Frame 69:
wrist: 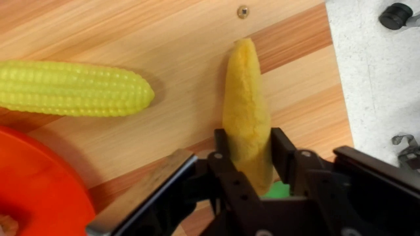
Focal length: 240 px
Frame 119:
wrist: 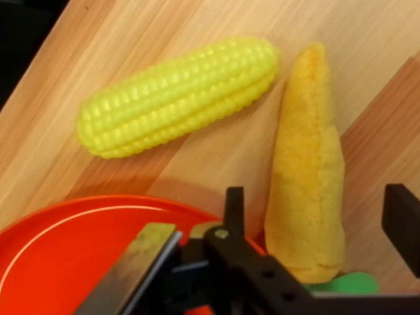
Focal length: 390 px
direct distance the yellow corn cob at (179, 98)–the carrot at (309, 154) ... 5.7 centimetres
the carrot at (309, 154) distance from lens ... 15.8 centimetres
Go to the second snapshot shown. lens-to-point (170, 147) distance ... 19.5 centimetres
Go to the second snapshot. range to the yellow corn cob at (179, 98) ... 15.6 centimetres
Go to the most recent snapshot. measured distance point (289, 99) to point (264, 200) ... 5.8 centimetres
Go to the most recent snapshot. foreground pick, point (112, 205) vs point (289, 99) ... point (289, 99)
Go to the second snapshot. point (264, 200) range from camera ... 19.8 centimetres
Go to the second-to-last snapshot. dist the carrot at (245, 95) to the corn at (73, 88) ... 9.9 centimetres
